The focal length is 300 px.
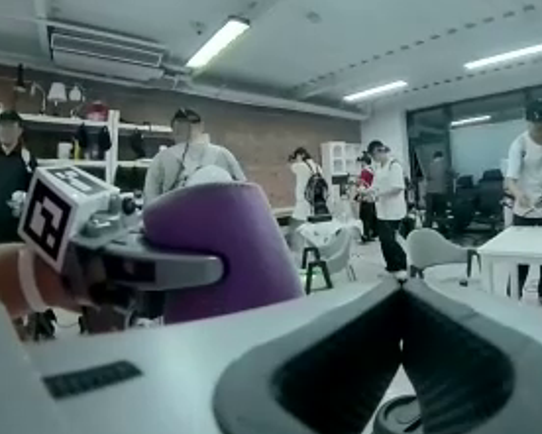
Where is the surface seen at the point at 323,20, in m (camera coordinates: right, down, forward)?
(0.412, -2.103, 2.791)

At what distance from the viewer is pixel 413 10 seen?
2.31 meters

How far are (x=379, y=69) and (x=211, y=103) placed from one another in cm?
259.4

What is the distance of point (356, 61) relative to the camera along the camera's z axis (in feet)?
12.62

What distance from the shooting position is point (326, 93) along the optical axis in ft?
15.75

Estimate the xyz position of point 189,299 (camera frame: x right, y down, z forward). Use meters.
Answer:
(-0.074, 0.073, 0.290)

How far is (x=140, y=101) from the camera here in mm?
4098

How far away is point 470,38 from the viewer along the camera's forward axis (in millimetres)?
2436

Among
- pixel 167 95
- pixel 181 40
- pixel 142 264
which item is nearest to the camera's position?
pixel 142 264

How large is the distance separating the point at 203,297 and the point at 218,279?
2.2 cm

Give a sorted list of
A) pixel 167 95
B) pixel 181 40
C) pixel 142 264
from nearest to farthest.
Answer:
pixel 142 264 < pixel 181 40 < pixel 167 95

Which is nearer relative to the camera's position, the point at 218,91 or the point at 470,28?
the point at 470,28

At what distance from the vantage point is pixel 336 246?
2349 mm

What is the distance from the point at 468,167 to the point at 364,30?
2775 millimetres

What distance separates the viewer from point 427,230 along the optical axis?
1903 mm

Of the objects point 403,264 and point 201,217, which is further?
point 403,264

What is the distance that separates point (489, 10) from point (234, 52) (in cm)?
327.5

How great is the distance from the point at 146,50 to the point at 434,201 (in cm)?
456.4

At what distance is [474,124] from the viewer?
3.72 metres

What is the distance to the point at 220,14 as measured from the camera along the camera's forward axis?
110.93 inches

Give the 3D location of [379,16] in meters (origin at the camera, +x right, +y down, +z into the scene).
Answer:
(1.001, -2.115, 2.540)

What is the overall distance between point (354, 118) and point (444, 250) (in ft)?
13.41

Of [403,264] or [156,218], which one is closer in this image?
[156,218]
